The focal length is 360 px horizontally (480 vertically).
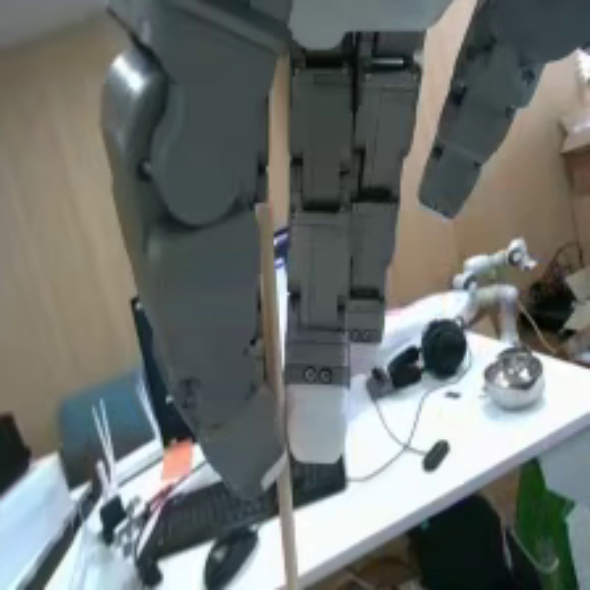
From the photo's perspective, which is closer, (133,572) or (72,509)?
(133,572)

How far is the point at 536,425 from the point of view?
65.0 cm

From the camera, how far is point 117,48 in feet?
7.750

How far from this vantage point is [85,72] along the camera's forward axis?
231.4 centimetres

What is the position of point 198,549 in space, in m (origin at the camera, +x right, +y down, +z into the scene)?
(-0.196, 0.379, 0.704)

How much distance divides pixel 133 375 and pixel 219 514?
1818 mm

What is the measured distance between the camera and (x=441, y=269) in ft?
8.752

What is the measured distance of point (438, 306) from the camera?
1.079 metres

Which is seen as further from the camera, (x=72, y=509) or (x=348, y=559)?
(x=72, y=509)

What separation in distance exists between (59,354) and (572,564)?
2656mm

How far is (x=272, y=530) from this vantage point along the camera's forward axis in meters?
0.674

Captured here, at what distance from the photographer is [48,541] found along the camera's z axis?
994 mm

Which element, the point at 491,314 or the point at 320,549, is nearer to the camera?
the point at 320,549

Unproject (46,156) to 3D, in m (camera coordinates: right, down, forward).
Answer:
(-1.604, -0.655, 2.271)

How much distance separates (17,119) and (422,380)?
8.643 ft

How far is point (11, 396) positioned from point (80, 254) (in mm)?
798

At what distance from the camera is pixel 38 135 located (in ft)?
7.400

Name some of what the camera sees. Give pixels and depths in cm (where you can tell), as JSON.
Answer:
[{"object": "chopstick", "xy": [272, 322]}, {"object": "metal bowl", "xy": [514, 377], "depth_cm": 72.4}]
